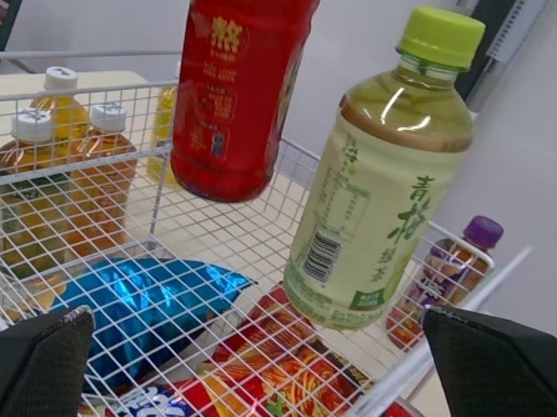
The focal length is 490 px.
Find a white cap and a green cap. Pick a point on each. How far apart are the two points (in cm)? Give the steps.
White cap: pixel (109, 116), depth ≈ 39.5 cm
Green cap: pixel (441, 36), depth ≈ 17.9 cm
Gap in the image plane ≈ 17.8 cm
Depth gap = 39.5 - 17.9 = 21.6 cm
Straight-line distance = √(gap in the image plane² + depth gap²) = √(17.8² + 21.6²) = 28.0 cm
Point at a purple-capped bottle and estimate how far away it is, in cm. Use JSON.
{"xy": [452, 272], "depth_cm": 46.1}
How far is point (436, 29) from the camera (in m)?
0.178
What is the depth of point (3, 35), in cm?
107.3
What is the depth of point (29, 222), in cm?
38.2
